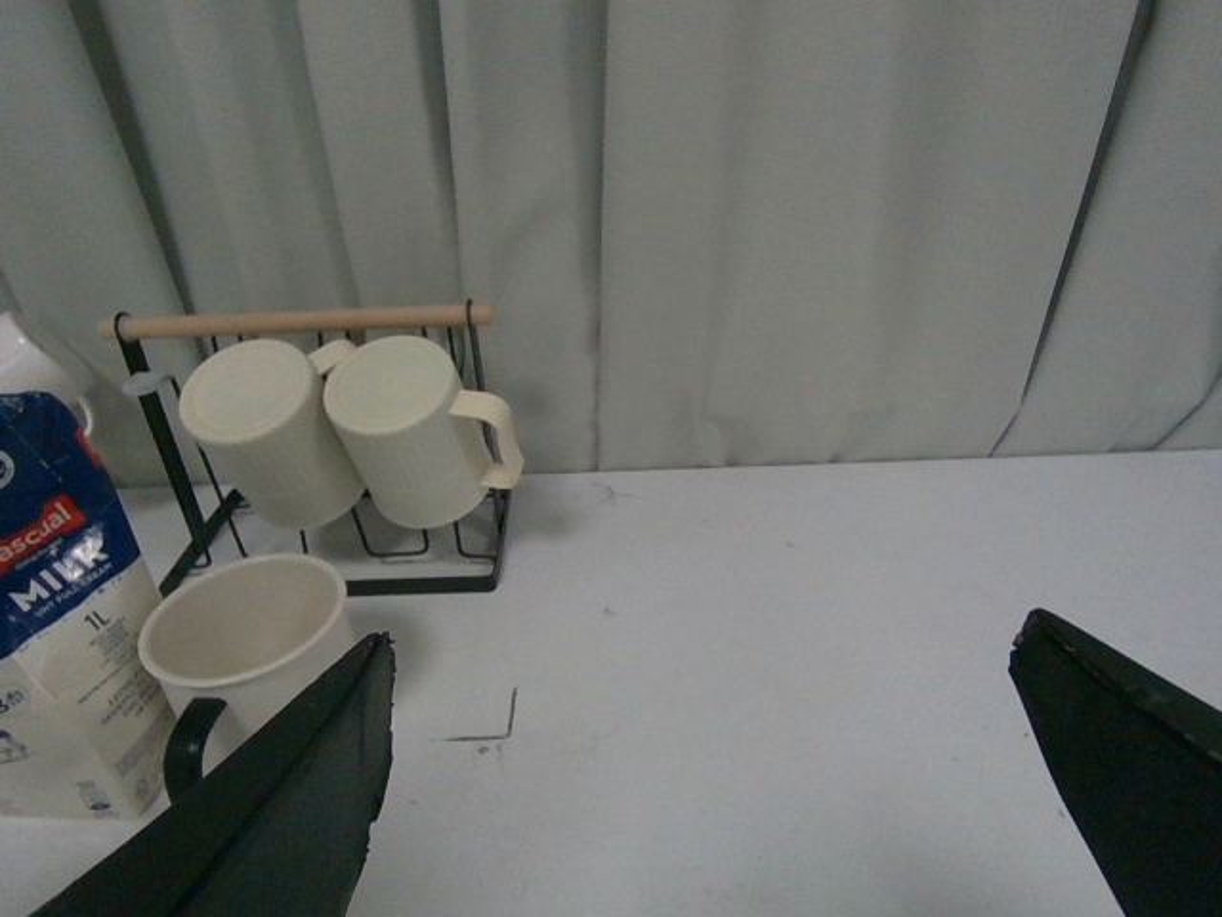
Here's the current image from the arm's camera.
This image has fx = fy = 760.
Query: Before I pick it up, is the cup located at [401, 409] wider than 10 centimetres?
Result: No.
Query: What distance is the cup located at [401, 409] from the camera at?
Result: 16.4 inches.
